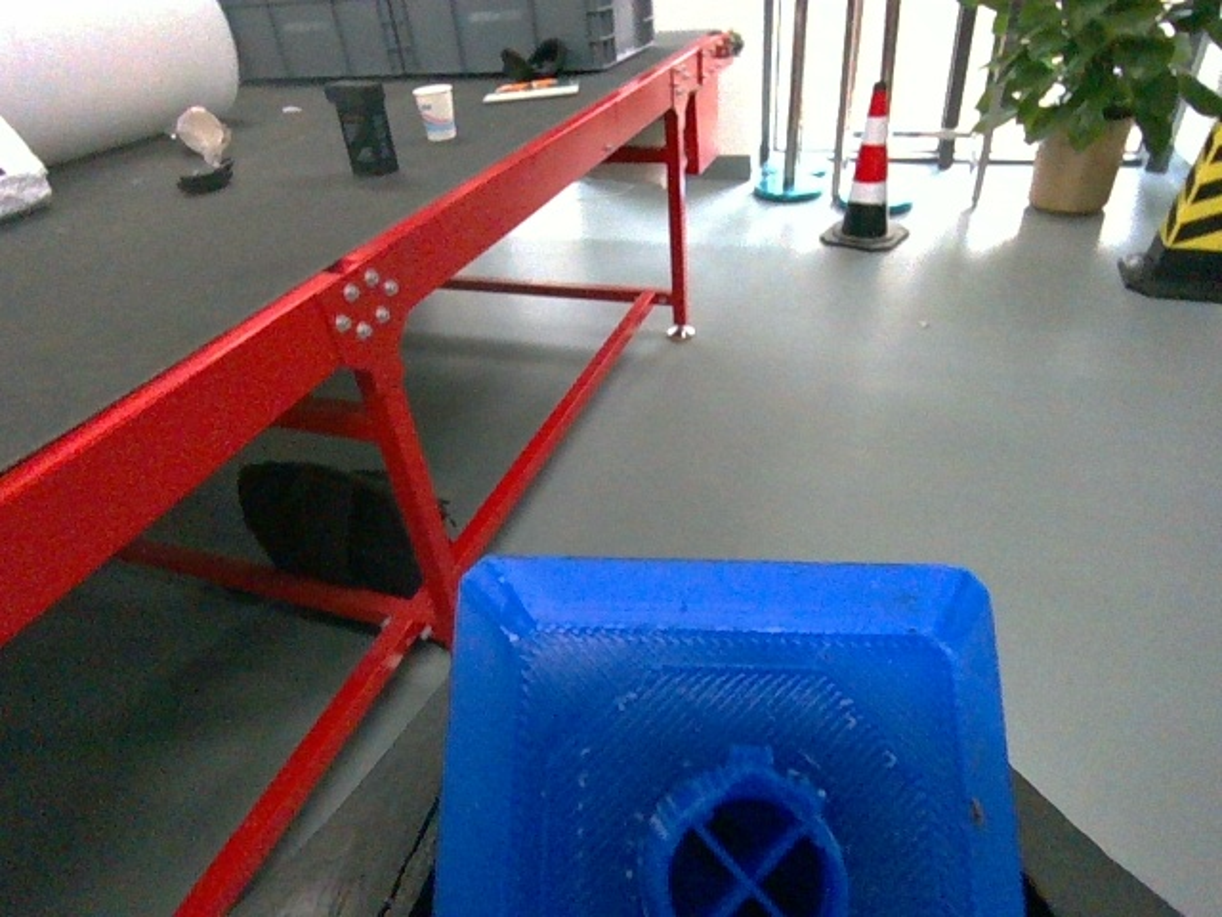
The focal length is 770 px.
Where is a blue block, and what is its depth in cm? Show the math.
Location: (690, 736)
Opposite edges: (449, 737), (1003, 737)
Span in pixels = 1003 - 449 = 554 px
True span: about 4.6 cm
Depth = focal length * true span / span in pixels = 770 * 4.6 / 554 = 6.4 cm
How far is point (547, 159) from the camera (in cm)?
134.8
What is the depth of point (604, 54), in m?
1.889
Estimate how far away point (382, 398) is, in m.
1.002
